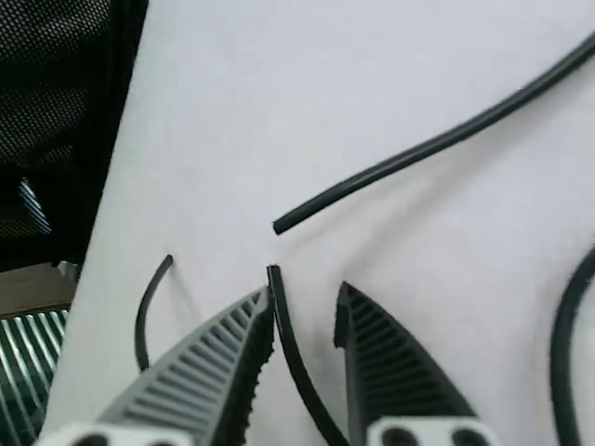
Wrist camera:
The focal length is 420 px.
I wonder if the surface at (396,138) is further away from the camera than the surface at (423,362).
Yes
I wonder if the surface at (236,358) is further away from the camera than the surface at (444,423).
Yes
How far does the surface at (451,386) lie from the point of view of this shot (inches)? A rough figure will do. Tell me briefly.
About 3 inches.
Give me the depth of the surface at (401,399). (Unit: inches) A rough figure will do. Tell me briefly.
Looks like 3 inches.
